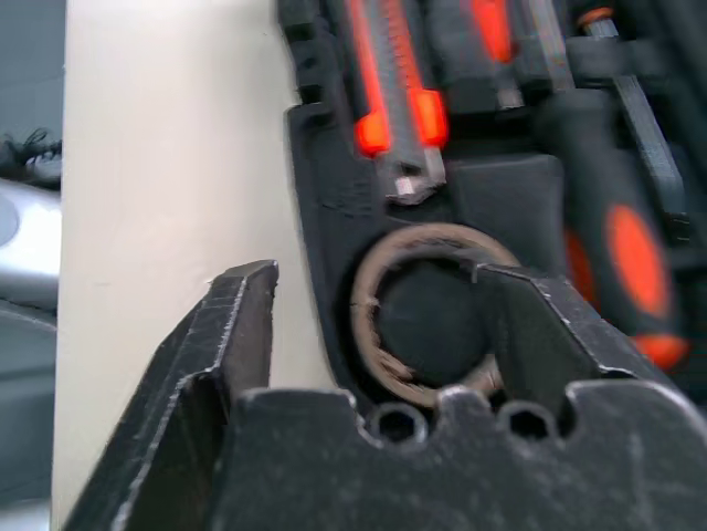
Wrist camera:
Q: What's the camera depth reading for the spot at (347,193), in m? Just the number.
A: 0.127
Q: What's the camera depth reading for the tape roll seen at (425,315), in m? Just the number.
A: 0.120
Q: What's the camera depth reading for the spot at (328,333), in m? Just the number.
A: 0.114
Q: What's the camera depth reading for the spot at (319,207), in m? Just the number.
A: 0.125
Q: What's the camera depth reading for the spot at (288,41), in m? Just the number.
A: 0.147
Q: What's the camera depth reading for the spot at (663,321), in m? Just the number.
A: 0.117
